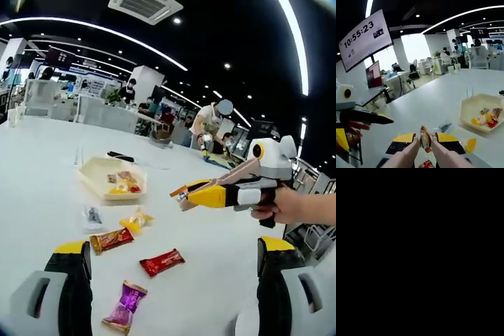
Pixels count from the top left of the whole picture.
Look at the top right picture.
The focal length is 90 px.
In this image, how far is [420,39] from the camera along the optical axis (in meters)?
5.29

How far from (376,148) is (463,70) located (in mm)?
1074

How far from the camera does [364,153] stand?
0.764ft

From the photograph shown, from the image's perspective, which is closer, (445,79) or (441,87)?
(441,87)

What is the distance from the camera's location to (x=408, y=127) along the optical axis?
1.146 feet

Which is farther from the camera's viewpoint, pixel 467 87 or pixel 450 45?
pixel 450 45

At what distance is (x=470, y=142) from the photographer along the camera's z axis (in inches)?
6.90

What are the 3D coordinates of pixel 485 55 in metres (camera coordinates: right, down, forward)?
(1.516, -0.725, 1.610)

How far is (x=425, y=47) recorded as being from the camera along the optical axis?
5.54 m

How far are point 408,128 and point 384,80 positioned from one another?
198.3cm

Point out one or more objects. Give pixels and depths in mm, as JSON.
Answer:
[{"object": "tray", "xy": [465, 113], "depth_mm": 311}, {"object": "small orange-wrapped candy", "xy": [424, 138], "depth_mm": 105}]

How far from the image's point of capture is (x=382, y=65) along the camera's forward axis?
4399 mm

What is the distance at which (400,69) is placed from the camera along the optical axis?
4486mm

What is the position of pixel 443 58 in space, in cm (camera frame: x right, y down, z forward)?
(94.5, -102.7, 342.7)

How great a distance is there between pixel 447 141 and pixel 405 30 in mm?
5773

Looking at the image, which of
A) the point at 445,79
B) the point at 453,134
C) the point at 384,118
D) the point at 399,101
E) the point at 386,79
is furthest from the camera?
the point at 386,79

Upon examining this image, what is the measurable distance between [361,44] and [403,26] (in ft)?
12.63

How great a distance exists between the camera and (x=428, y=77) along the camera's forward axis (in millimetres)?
4178
